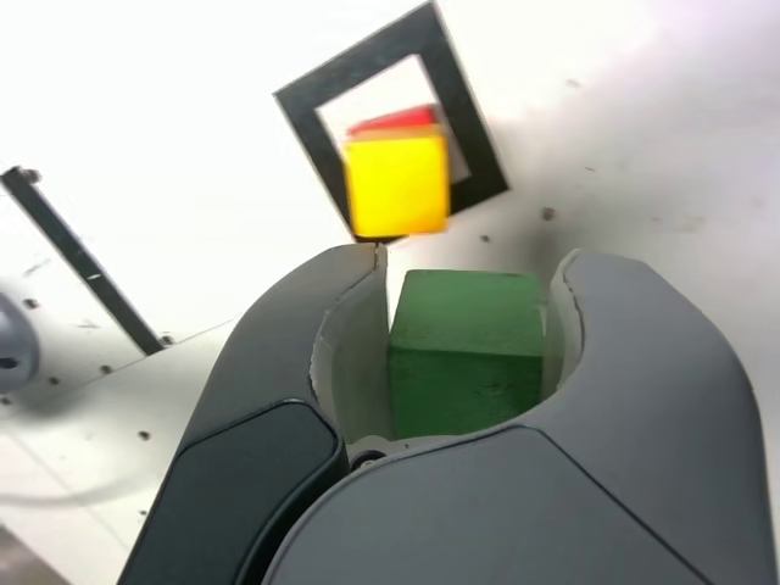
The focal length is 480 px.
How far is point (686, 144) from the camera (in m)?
0.250
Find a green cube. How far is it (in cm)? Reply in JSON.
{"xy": [467, 335], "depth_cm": 11.9}
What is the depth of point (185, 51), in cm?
25.7
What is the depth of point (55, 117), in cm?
28.1
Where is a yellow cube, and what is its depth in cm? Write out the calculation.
Position in the image: (396, 170)
Edges: (347, 187), (448, 178)
Span in pixels = √((448 − 347)² + (187 − 178)²) = 101 px
Physical span ≈ 4.2 cm
Depth = focal length × physical span ÷ span in pixels = 480 × 4.2 ÷ 101 = 20.0 cm
